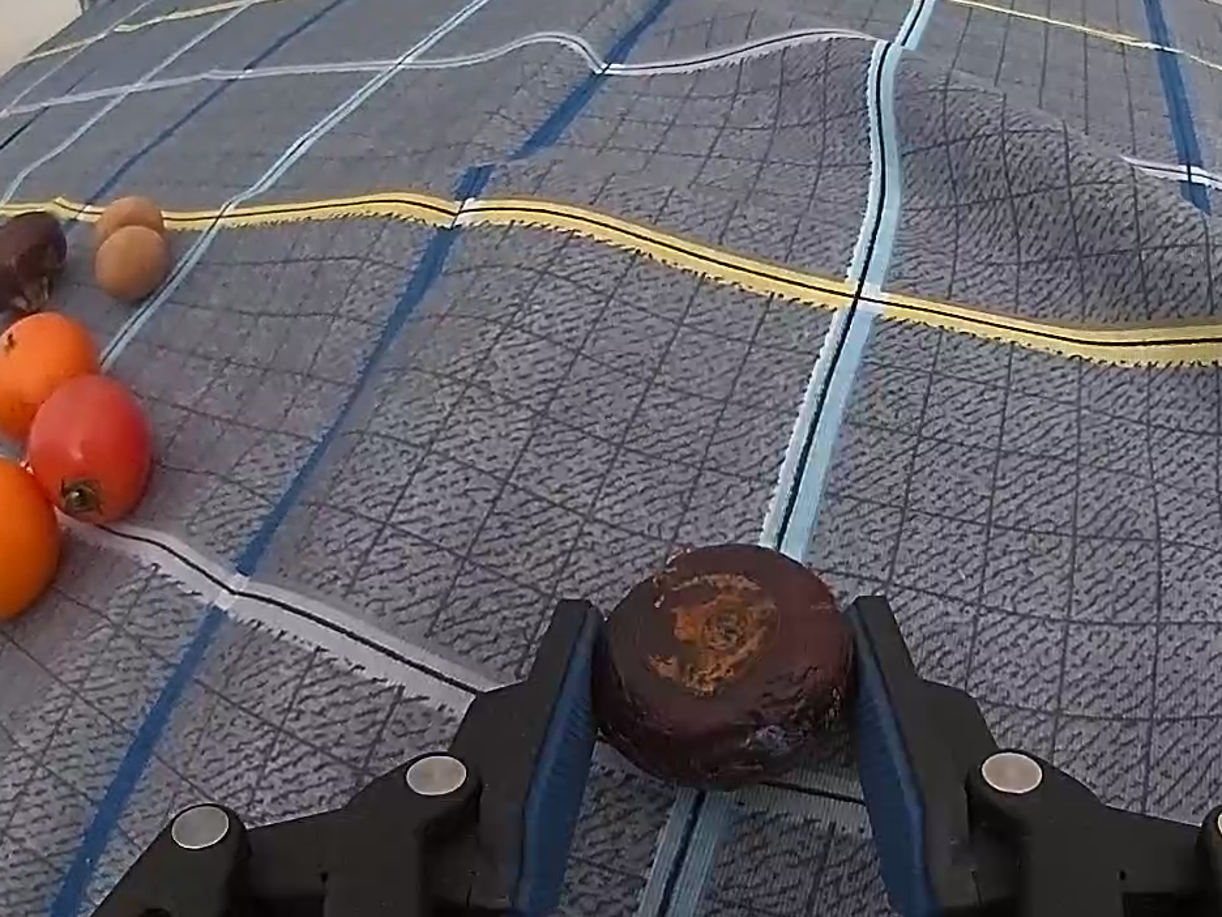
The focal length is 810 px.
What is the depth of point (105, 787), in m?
0.108
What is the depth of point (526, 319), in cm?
17.6
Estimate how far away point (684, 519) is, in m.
0.147
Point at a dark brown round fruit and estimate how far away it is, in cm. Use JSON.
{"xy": [725, 668], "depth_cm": 10.2}
